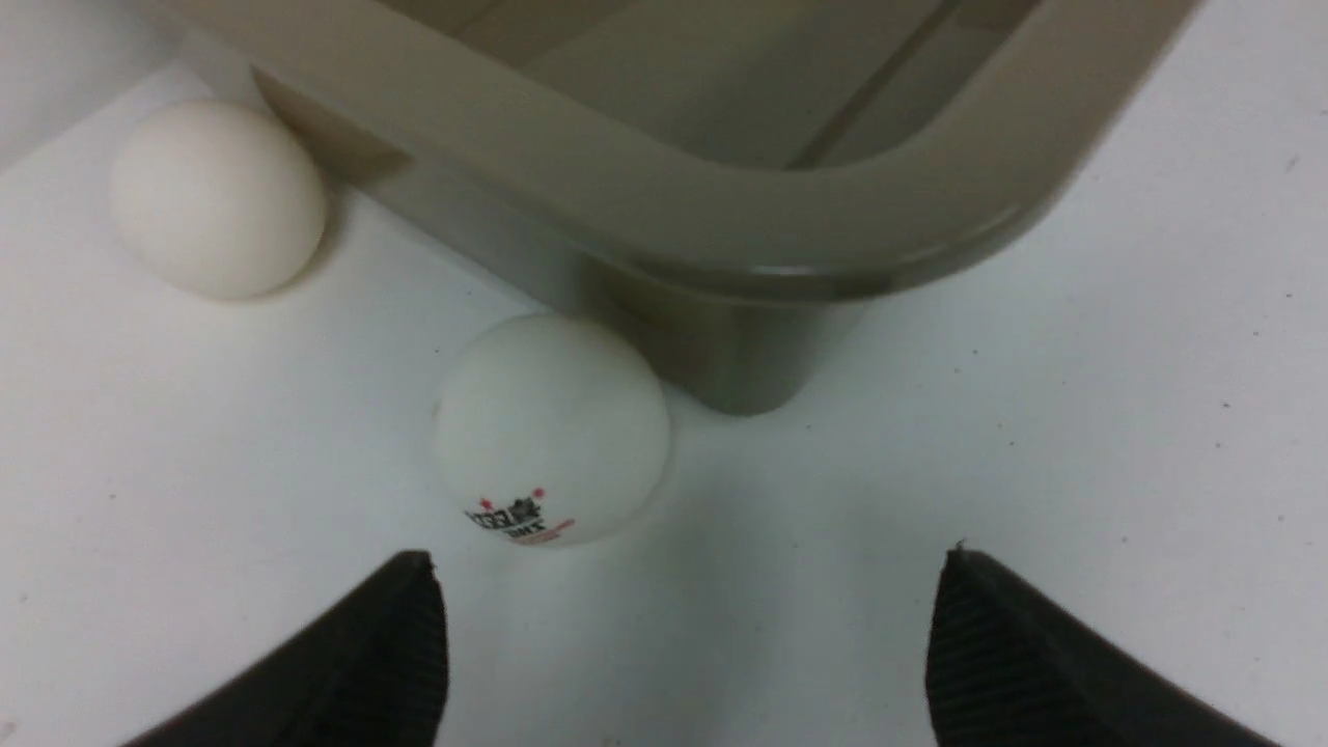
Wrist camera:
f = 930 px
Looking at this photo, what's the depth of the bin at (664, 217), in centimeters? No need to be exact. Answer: 10 cm from the camera.
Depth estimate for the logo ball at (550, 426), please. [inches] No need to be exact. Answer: I'd estimate 6 in.
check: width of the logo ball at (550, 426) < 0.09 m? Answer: yes
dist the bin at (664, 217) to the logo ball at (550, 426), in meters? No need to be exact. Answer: It's about 0.06 m.
